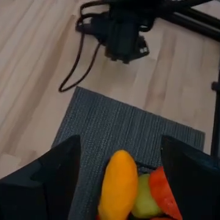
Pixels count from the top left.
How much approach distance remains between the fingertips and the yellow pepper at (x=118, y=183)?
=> Looking down the gripper's axis, the fingertips are behind the yellow pepper at (x=118, y=183) by 5in.
